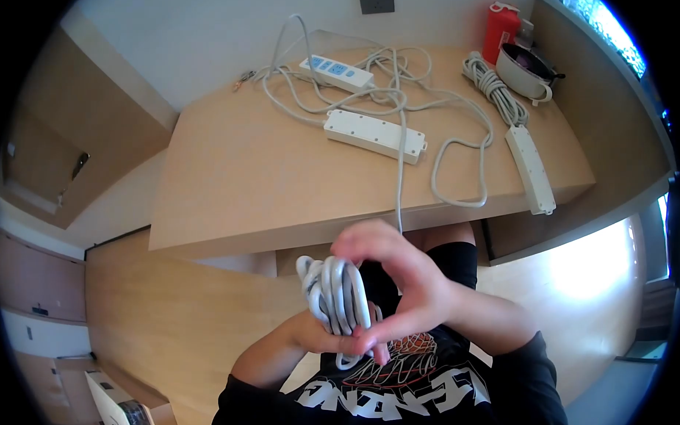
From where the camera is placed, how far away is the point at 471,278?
0.516 meters

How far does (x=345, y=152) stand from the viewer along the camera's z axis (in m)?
0.400

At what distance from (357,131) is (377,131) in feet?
0.111

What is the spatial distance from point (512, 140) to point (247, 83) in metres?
0.651

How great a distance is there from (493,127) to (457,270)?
0.369 m

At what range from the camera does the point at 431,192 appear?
0.345 metres

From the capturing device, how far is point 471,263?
0.529 metres

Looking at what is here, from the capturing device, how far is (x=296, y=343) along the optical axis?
24.5cm

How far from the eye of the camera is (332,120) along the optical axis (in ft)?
1.255

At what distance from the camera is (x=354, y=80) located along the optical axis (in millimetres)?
404

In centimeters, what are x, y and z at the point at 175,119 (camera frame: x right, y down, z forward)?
(-51.9, -31.0, 53.3)

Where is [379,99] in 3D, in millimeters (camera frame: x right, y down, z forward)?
(82, -235, 422)

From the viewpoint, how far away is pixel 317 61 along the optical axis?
0.427 meters

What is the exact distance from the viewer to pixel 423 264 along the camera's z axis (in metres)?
0.175

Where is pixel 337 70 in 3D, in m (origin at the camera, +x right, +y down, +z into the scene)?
(-0.004, -0.305, 0.416)
